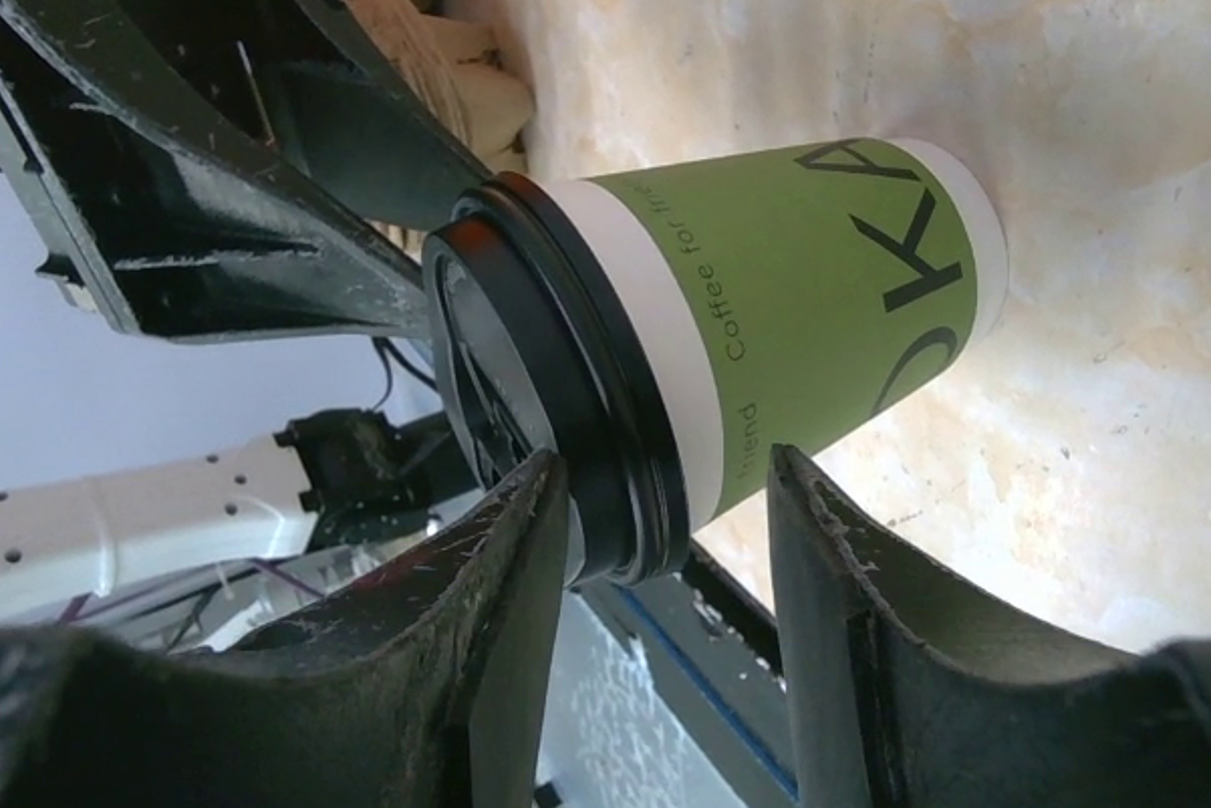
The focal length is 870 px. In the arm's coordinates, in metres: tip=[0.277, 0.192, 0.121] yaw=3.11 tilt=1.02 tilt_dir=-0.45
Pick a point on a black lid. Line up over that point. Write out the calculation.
Black lid: pixel (545, 377)
Spot straight below the gripper: (672, 460)
Error right in the picture ~ -0.017 m
Error up in the picture ~ 0.012 m
Picture right, in the arm's axes = (cos(yaw), sin(yaw)) = (cos(3.11), sin(3.11)) = (-1.000, 0.032)
Picture up, in the arm's axes = (-sin(yaw), cos(yaw)) = (-0.032, -1.000)
Move = error right * picture right + error up * picture up = -0.017 * (-1.000, 0.032) + 0.012 * (-0.032, -1.000) = (0.017, -0.013) m
Target = tip + move = (0.277, 0.192) + (0.017, -0.013) = (0.294, 0.179) m
Length of the move = sqrt(0.017**2 + (-0.013)**2) = 0.021 m
Lined up before the move (within 0.02 m)? 0.021 >= 0.02, so no
